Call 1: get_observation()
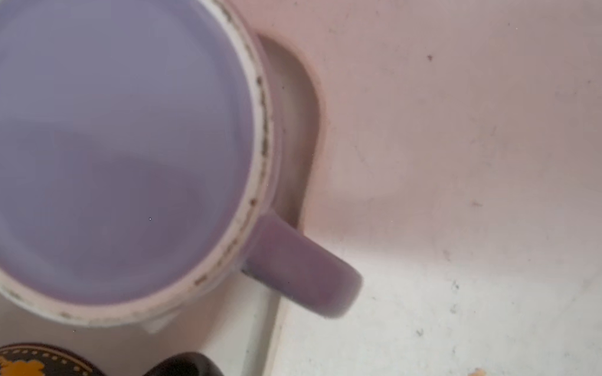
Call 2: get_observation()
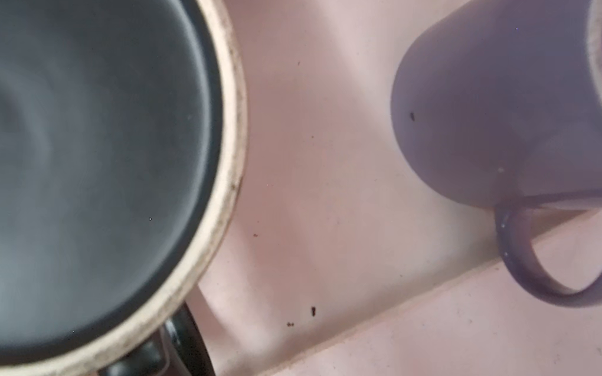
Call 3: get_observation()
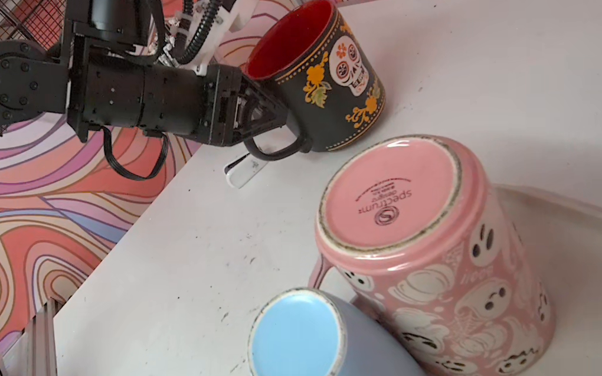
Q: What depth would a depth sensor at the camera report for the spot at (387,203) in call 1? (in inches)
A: 6.9
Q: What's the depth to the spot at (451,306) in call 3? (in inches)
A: 8.7
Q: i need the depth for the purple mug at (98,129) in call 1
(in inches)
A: 2.9
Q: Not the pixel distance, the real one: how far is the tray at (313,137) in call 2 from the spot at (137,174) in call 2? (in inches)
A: 5.2
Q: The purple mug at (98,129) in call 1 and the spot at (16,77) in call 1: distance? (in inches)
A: 0.8
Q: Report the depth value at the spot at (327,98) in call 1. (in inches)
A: 6.7
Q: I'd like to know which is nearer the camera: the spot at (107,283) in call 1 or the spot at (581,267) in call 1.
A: spot at (107,283) in call 1
